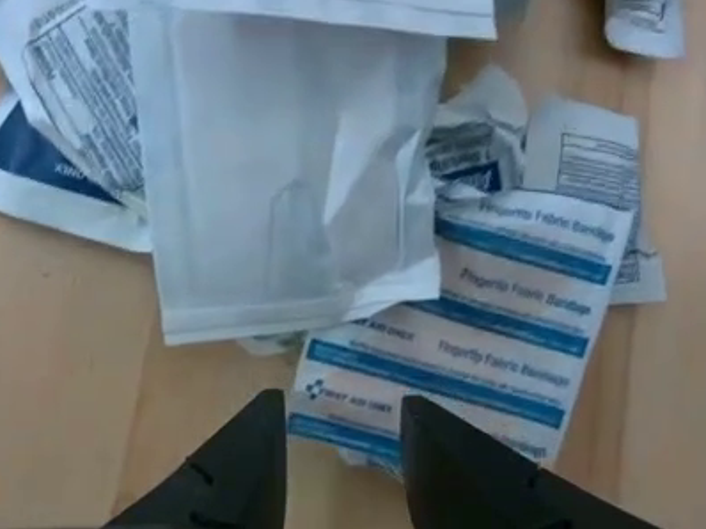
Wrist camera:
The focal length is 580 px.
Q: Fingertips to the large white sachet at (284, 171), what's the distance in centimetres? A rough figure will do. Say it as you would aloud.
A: five centimetres
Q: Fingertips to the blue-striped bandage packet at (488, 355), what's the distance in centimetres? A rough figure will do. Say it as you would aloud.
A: three centimetres
